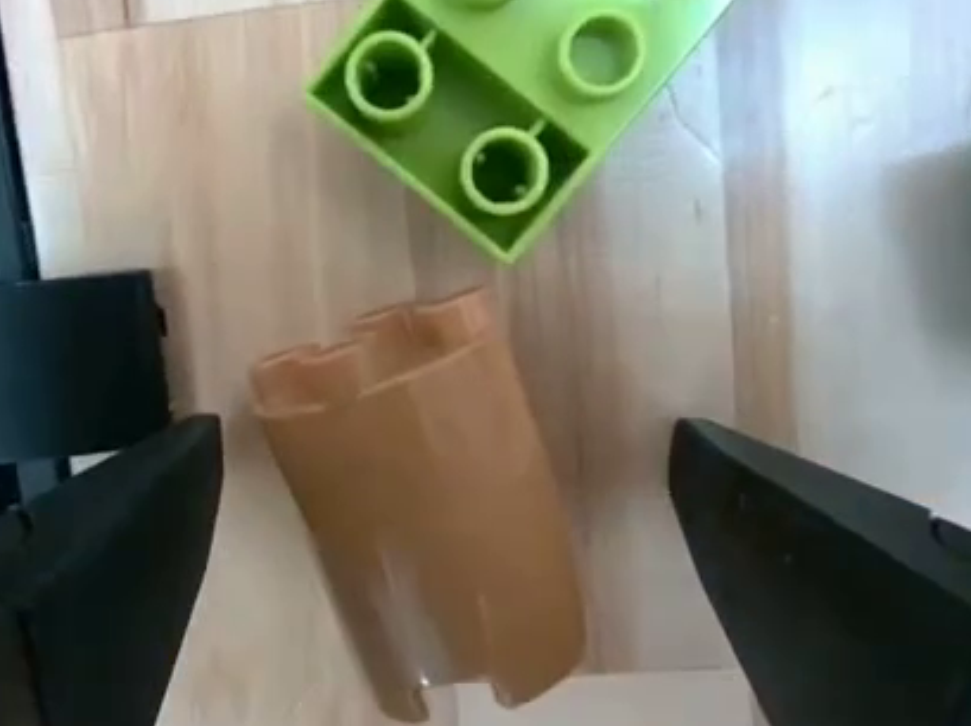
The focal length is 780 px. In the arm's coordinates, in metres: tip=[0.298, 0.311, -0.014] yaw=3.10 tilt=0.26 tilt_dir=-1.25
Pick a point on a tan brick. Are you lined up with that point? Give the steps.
Tan brick: pixel (426, 497)
Spot straight below the gripper: (452, 449)
Error right in the image ~ -0.003 m
Error up in the image ~ 0.001 m
Image right, in the arm's axes = (cos(yaw), sin(yaw)) = (cos(3.10), sin(3.10)) = (-0.999, 0.042)
Image up, in the arm's axes = (-sin(yaw), cos(yaw)) = (-0.042, -0.999)
Move = error right * image right + error up * image up = -0.003 * (-0.999, 0.042) + 0.001 * (-0.042, -0.999) = (0.003, -0.001) m
Goal = tip + move = (0.298, 0.311) + (0.003, -0.001) = (0.301, 0.310) m
Distance to move = sqrt(0.003**2 + (-0.001)**2) = 0.003 m
Lined up (within 0.02 m)? 0.003 < 0.02, so yes
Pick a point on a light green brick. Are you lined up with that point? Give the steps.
Light green brick: pixel (570, 51)
Spot straight below the gripper: (452, 449)
Error right in the image ~ 0.011 m
Error up in the image ~ 0.049 m
Image right, in the arm's axes = (cos(yaw), sin(yaw)) = (cos(3.10), sin(3.10)) = (-0.999, 0.042)
Image up, in the arm's axes = (-sin(yaw), cos(yaw)) = (-0.042, -0.999)
Move = error right * image right + error up * image up = 0.011 * (-0.999, 0.042) + 0.049 * (-0.042, -0.999) = (-0.013, -0.048) m
Goal = tip + move = (0.298, 0.311) + (-0.013, -0.048) = (0.285, 0.263) m
Distance to move = sqrt((-0.013)**2 + (-0.048)**2) = 0.050 m
Lined up (within 0.02 m)? 0.050 >= 0.02, so no
